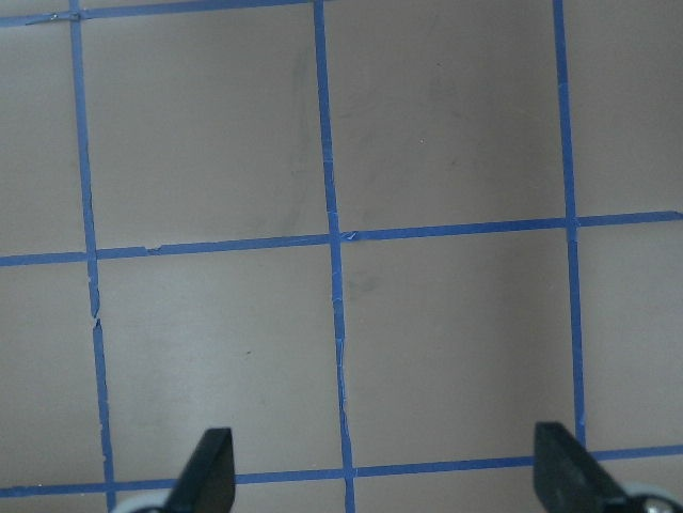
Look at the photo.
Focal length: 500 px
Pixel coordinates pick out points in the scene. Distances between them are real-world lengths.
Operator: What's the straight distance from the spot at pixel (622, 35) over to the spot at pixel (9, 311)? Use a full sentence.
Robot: The spot at pixel (622, 35) and the spot at pixel (9, 311) are 67.3 centimetres apart.
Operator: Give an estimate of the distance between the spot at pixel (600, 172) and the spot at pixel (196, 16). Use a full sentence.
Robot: The estimated distance from the spot at pixel (196, 16) to the spot at pixel (600, 172) is 42.9 centimetres.
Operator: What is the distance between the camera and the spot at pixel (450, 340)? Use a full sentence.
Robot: The spot at pixel (450, 340) is at a depth of 50.0 centimetres.
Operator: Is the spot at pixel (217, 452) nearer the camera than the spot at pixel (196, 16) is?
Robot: Yes
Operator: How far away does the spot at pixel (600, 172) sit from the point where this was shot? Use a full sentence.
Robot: The range from the camera to the spot at pixel (600, 172) is 49.3 centimetres.
